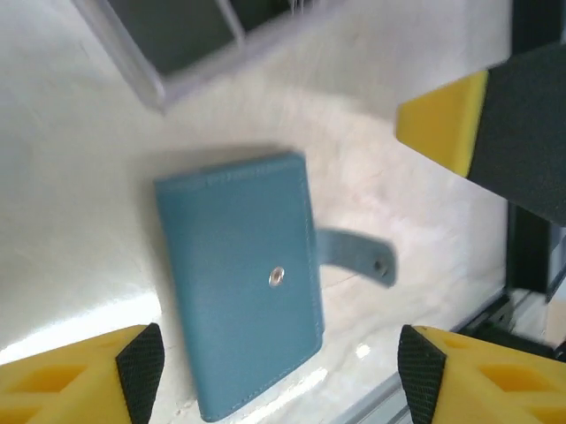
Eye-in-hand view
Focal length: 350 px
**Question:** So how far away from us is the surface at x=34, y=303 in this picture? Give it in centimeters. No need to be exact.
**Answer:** 11 centimeters

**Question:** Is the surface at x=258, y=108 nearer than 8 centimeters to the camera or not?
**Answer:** no

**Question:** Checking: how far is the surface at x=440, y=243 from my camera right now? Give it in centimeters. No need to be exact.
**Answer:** 30 centimeters

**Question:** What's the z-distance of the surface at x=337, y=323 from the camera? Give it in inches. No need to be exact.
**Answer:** 9 inches

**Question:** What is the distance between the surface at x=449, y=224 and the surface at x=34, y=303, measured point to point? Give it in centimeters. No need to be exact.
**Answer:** 30 centimeters

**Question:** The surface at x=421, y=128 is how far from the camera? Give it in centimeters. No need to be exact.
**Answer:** 13 centimeters

